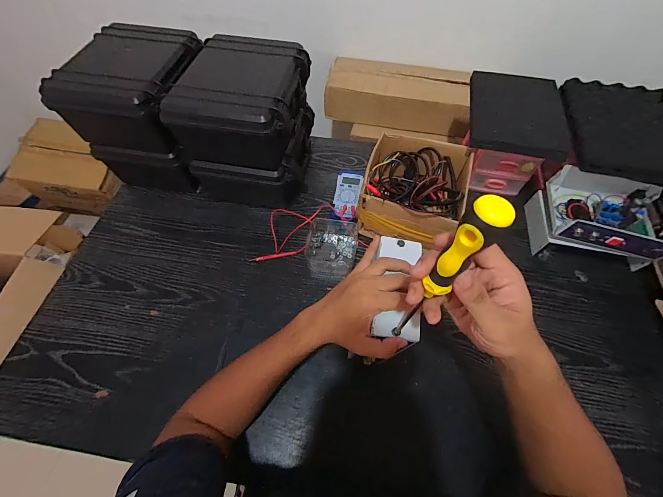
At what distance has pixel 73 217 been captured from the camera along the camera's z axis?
1564mm

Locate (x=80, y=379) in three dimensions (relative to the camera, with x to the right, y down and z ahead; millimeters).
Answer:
(-448, 234, 526)

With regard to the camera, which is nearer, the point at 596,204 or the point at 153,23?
the point at 596,204

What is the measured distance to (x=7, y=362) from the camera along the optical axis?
1.762 feet

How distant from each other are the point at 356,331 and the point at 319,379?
20.4 cm

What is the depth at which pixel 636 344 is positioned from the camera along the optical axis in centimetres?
58.9

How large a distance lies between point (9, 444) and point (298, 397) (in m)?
1.503

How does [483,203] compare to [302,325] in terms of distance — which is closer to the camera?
[483,203]

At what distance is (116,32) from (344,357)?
856 mm

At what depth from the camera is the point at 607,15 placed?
28.35 inches

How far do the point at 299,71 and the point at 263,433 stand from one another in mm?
679

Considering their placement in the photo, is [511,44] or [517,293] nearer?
[517,293]

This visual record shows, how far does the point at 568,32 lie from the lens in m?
0.764

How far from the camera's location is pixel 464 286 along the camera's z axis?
0.817 feet

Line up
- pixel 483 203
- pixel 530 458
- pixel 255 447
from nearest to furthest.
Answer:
pixel 483 203, pixel 530 458, pixel 255 447

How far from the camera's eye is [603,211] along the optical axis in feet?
1.953

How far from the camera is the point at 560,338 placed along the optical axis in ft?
1.874

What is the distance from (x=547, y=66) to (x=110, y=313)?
4.074ft

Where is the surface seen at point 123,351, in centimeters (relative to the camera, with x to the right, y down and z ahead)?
(-38.7, 19.1, 54.9)

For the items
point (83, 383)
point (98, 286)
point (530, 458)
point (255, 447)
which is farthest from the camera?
point (98, 286)

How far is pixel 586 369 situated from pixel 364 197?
519 millimetres

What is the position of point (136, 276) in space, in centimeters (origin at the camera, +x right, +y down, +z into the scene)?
(-40.5, 5.8, 61.0)

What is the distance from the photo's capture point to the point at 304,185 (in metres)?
0.715
